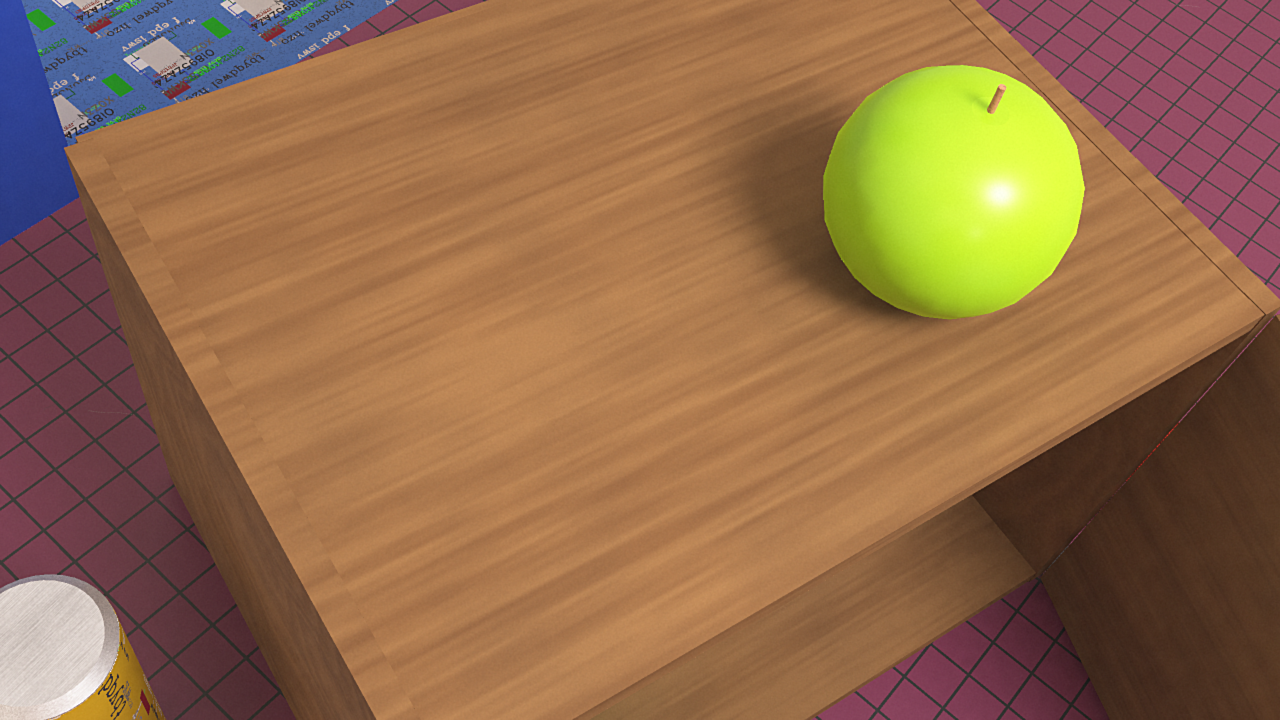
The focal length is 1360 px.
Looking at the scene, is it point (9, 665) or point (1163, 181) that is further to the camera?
point (1163, 181)

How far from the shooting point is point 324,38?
2033 mm

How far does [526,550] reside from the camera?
0.396 metres

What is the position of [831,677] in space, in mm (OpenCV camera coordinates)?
(88, 145, 621)

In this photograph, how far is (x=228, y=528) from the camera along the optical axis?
1.641 ft

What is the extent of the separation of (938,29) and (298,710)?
15.00 inches

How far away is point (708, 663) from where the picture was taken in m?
0.617

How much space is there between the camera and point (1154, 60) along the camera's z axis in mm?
902

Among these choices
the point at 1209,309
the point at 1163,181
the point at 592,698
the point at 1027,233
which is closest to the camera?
the point at 592,698

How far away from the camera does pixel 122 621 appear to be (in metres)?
0.602

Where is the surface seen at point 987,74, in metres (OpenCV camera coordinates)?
(0.109, -0.090, 0.427)

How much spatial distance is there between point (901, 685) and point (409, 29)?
36.8 centimetres

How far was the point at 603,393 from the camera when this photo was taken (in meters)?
0.429

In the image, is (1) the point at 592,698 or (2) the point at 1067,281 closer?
(1) the point at 592,698

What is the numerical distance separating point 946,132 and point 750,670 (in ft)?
0.982

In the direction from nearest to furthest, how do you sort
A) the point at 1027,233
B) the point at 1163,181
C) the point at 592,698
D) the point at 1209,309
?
the point at 592,698, the point at 1027,233, the point at 1209,309, the point at 1163,181

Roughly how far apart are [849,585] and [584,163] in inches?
10.67

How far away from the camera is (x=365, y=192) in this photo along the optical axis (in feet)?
1.512

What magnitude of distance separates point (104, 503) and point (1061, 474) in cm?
44.1

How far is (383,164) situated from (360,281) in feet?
0.166

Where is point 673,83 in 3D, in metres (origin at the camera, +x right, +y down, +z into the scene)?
(0.013, -0.104, 0.509)

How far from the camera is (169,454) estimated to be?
0.594m

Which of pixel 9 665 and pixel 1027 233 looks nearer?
pixel 1027 233
